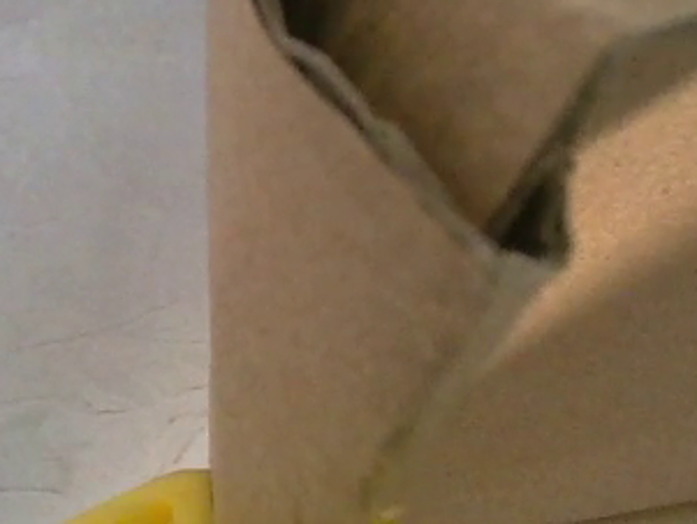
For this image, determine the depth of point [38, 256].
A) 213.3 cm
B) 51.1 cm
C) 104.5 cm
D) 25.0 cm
D
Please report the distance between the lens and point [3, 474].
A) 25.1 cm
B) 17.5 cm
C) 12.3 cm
A
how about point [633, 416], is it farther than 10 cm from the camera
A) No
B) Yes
B
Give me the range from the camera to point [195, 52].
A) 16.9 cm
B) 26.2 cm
B
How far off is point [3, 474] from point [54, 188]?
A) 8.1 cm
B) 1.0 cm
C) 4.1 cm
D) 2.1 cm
A
